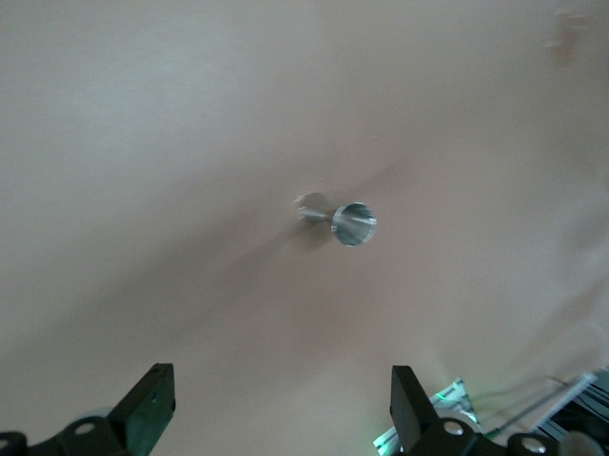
Relative to the jaws and in their own frame, the metal jigger @ <352, 222> is 5.8 cm to the right, 5.2 cm up and 23.9 cm forward.
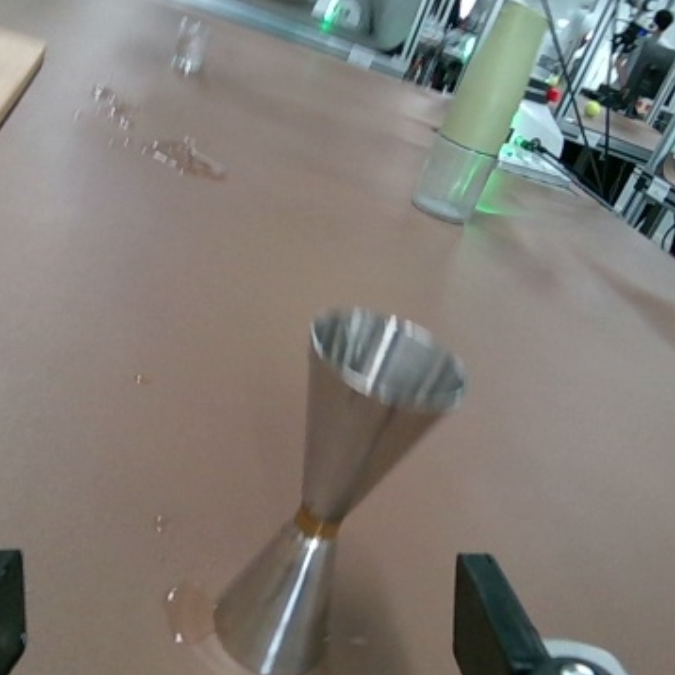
Relative to the jaws and in their own frame, the metal jigger @ <378, 364> is 3.6 cm to the right, 3.5 cm up and 5.5 cm forward.
